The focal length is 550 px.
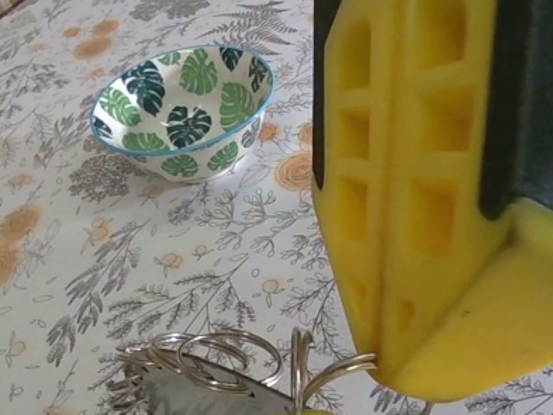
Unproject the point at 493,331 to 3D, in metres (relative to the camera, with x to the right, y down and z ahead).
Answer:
(0.028, 0.016, 0.069)

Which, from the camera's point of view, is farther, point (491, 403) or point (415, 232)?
point (491, 403)

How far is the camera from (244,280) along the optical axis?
31.6 cm

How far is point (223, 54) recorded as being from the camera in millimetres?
401

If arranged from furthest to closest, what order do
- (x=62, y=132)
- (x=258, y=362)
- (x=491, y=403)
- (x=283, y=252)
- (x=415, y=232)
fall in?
(x=62, y=132), (x=283, y=252), (x=258, y=362), (x=491, y=403), (x=415, y=232)

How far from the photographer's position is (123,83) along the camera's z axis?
0.394m

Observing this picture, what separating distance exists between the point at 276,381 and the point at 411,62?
219mm

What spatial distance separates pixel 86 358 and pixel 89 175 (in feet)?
0.530

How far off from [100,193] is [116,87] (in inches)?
2.95

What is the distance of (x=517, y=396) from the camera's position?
0.240 m

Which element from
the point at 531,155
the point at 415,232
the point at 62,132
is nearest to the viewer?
the point at 531,155

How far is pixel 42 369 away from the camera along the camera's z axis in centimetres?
29.7

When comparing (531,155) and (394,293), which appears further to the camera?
(394,293)

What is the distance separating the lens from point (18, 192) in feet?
1.359

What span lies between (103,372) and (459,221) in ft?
0.870

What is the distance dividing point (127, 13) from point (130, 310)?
40.1 centimetres

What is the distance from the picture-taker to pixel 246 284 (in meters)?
0.313

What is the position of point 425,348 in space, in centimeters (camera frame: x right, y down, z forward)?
(2.0, 1.9, 7.3)

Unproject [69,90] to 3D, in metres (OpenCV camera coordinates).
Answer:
(-0.188, -0.106, 0.509)

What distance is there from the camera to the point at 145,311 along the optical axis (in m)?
0.313

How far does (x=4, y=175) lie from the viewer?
0.433 m

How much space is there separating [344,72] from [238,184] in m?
0.284

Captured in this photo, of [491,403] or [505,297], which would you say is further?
[491,403]
